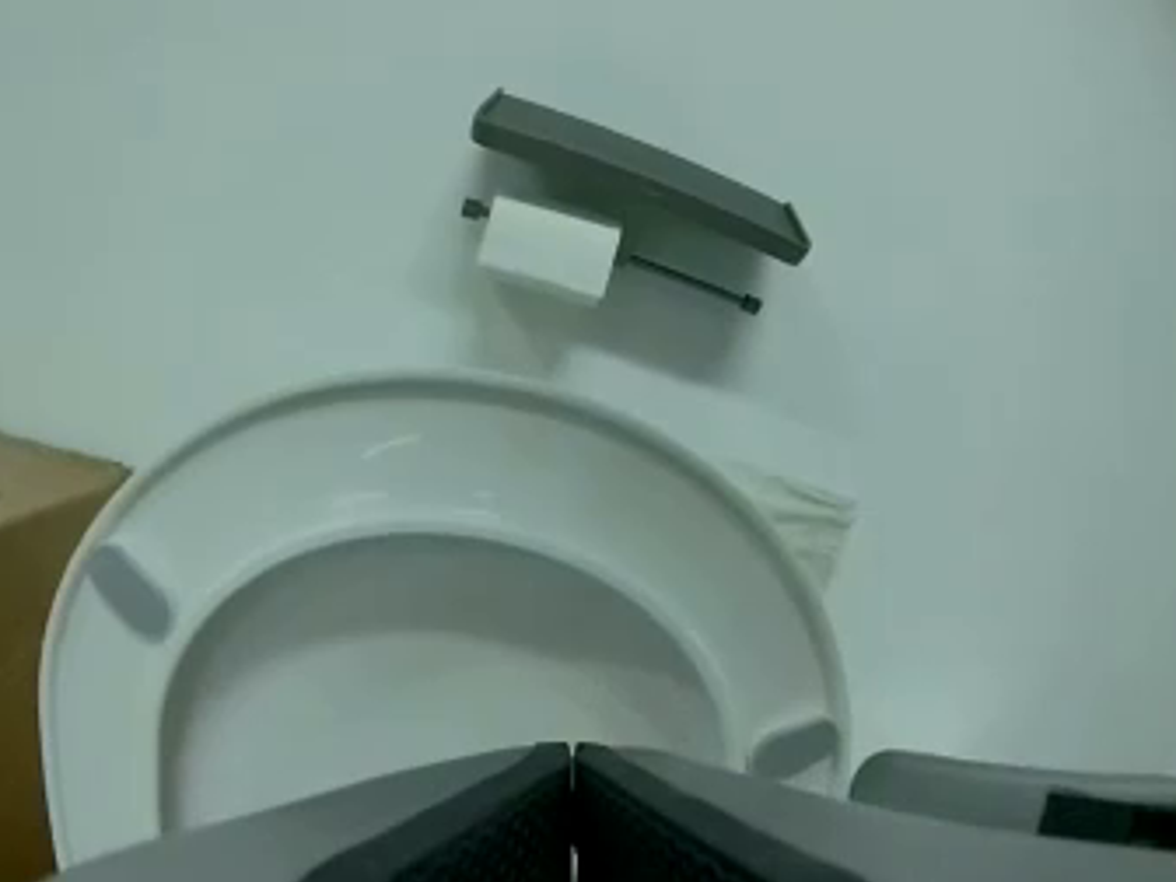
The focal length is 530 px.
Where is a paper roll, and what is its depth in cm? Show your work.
Position in the image: (551, 253)
Endpoints: (485, 231), (609, 266)
Span in the image = sqrt((609 - 485)**2 + (266 - 231)**2) = 129 px
Actual span ~ 10.0 cm
Distance from the camera = focal length * actual span / span in the image = 530 * 10.0 / 129 = 41.1 cm
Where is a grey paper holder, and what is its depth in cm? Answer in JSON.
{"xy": [638, 183], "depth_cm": 36.6}
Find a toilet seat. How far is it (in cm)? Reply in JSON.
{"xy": [138, 631], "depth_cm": 18.5}
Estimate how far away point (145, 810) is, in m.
0.187
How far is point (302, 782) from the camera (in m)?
0.198
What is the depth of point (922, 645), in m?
0.589
